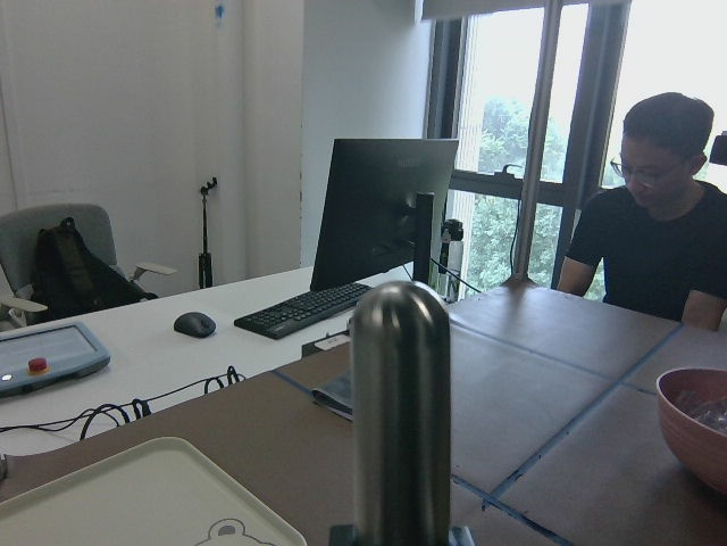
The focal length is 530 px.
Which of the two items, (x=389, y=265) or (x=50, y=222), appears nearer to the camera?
(x=389, y=265)

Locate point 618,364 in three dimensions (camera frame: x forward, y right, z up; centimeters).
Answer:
(92.0, 44.3, -15.4)

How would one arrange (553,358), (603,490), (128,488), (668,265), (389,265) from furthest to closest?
(668,265), (389,265), (553,358), (603,490), (128,488)

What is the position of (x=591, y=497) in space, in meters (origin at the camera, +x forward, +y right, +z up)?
(0.582, 0.251, -0.244)

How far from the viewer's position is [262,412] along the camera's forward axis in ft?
2.355

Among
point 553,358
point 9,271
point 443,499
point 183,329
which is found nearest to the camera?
point 443,499

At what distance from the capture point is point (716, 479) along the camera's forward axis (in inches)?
22.07

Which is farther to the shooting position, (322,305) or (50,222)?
(50,222)

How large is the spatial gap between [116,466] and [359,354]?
23.27 inches

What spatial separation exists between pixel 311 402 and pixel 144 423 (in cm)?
22.0

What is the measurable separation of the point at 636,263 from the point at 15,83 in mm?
2422

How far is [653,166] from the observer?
127.9 cm

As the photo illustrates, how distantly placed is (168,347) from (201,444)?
0.543m

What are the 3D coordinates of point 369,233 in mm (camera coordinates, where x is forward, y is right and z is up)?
(1202, 13, 96)

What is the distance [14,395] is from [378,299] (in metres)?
1.029

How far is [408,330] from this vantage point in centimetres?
10.2

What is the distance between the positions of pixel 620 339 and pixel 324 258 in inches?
24.09

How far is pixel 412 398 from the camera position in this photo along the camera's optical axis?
0.102 m

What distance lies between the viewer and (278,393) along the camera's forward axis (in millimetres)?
770

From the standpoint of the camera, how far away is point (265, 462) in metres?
0.616

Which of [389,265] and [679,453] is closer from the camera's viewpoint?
[679,453]

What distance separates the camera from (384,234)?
1248 millimetres

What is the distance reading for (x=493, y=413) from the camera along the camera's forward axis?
74.3 cm
